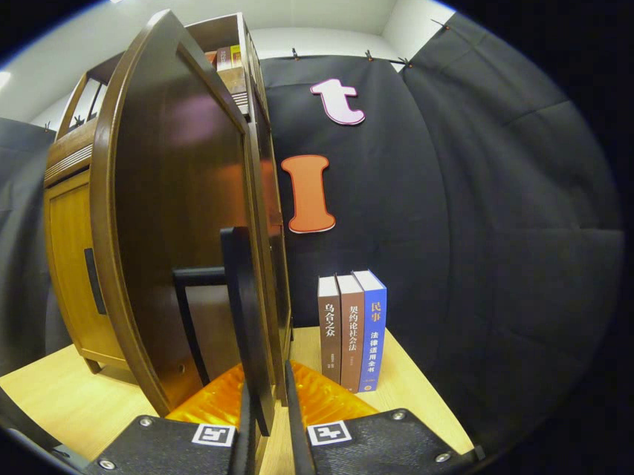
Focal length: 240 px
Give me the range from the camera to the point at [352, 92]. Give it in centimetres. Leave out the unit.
84.3

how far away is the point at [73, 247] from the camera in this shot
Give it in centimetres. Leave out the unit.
31.0

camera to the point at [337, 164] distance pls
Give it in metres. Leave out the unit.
0.842

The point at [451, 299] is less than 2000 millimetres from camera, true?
Yes

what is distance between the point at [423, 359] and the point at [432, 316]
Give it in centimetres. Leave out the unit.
24.1

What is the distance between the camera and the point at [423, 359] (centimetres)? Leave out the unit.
87.0

